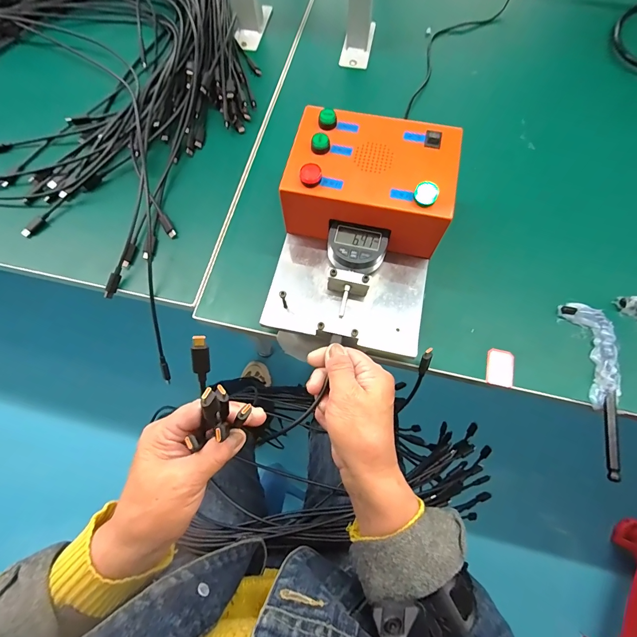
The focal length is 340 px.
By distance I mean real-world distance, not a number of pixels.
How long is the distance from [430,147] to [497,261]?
0.185 metres

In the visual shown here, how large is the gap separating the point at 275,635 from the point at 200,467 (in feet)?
0.335

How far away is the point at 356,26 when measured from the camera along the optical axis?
457mm

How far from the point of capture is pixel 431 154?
0.309 meters

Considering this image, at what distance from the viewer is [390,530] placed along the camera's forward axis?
0.800 feet

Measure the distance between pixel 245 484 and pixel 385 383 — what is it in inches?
13.68

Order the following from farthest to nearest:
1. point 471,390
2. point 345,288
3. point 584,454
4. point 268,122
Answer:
point 471,390, point 584,454, point 268,122, point 345,288

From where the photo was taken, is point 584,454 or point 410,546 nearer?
point 410,546

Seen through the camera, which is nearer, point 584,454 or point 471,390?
point 584,454

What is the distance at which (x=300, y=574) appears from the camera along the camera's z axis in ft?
0.785

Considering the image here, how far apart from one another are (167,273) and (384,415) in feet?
0.911

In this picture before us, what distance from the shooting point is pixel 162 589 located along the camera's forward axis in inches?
7.84

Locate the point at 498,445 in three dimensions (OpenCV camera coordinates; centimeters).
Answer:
(69.4, 48.7, 131.2)

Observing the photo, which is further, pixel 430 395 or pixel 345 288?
pixel 430 395

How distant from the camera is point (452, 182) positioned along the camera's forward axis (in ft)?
0.973

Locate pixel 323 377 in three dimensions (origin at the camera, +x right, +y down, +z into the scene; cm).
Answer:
(0.4, 5.0, 28.7)

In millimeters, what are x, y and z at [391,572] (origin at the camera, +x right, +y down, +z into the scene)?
(51, 179, 240)

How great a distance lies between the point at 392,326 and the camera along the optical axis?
322 millimetres

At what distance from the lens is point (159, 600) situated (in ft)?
0.631

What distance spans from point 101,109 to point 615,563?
4.805ft

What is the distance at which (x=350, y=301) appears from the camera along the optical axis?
32.8 centimetres

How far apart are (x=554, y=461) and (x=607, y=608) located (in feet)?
1.234

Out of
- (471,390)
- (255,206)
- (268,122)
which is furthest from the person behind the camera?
(471,390)
